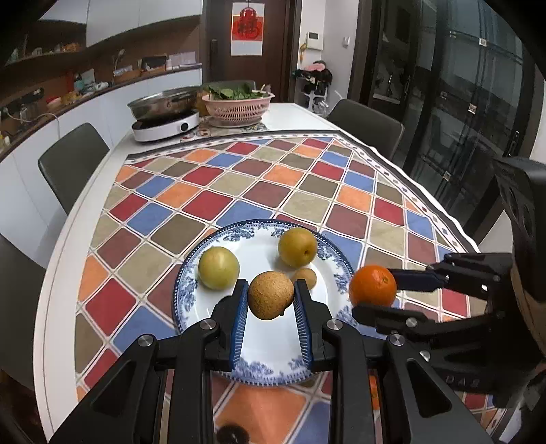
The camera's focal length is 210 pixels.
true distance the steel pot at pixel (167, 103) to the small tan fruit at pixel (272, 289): 64 centimetres
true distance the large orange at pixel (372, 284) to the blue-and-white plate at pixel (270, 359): 12 centimetres
